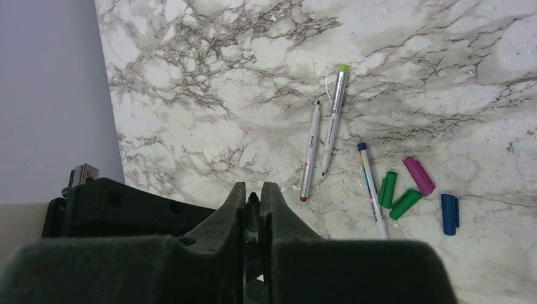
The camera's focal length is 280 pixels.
If the blue cap seen at x=450, y=201 were nudged slightly to the left from the camera's view, would the blue cap seen at x=450, y=201 and the pen seen at x=314, y=131 end up closer together or further apart?
closer together

If a finger tracing straight across the picture must touch the pen seen at x=314, y=131 before the blue cap seen at x=450, y=201, does it start from the right or left?
left

If the magenta cap seen at x=415, y=167 were pushed farther away from the gripper in the camera view, which side of the gripper would it end up on, right or left?
right

Should a hand pushing the magenta cap seen at x=415, y=167 toward the gripper rest on its right side, camera's view?
yes

Suppose the wrist-camera picture is spun 180 degrees. Of the pen seen at x=314, y=131 or the blue cap seen at x=450, y=201, which ends up closer to the image's top?
the blue cap

